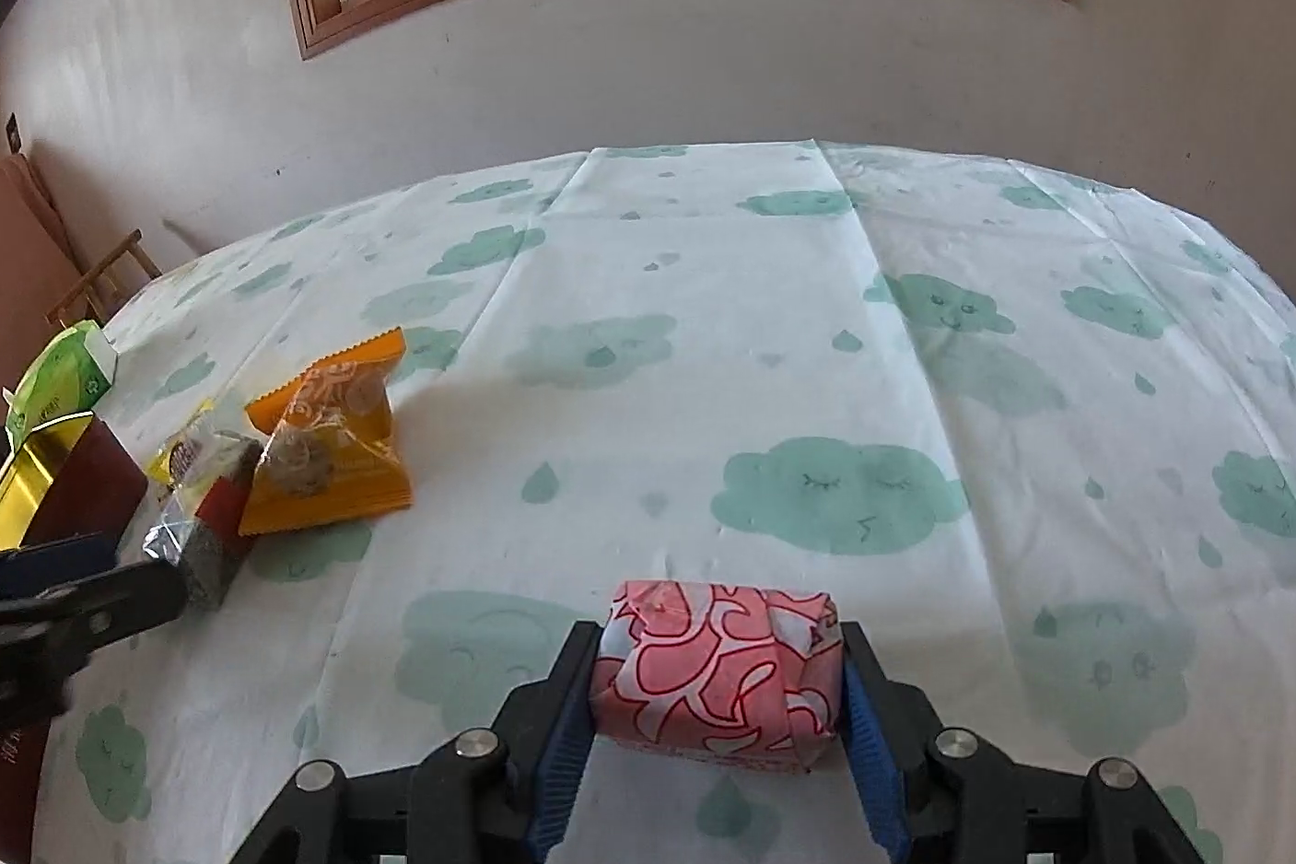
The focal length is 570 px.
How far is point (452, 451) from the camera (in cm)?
17.7
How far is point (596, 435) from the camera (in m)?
0.177
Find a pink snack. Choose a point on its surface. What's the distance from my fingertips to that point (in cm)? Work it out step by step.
Where the fingertips would meet: at (719, 639), depth ≈ 12.9 cm
Pink snack: at (717, 668), depth ≈ 9.8 cm
Ahead = object depth − fingertip depth = 9.8 − 12.9 = -3.1 cm
Right of the fingertips ≈ -0.1 cm
Down from the fingertips ≈ -0.3 cm
Distance = √(ahead² + right² + down²) = √((-3.1)² + (-0.1)² + (-0.3)²) = 3.1 cm
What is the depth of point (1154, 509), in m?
0.145
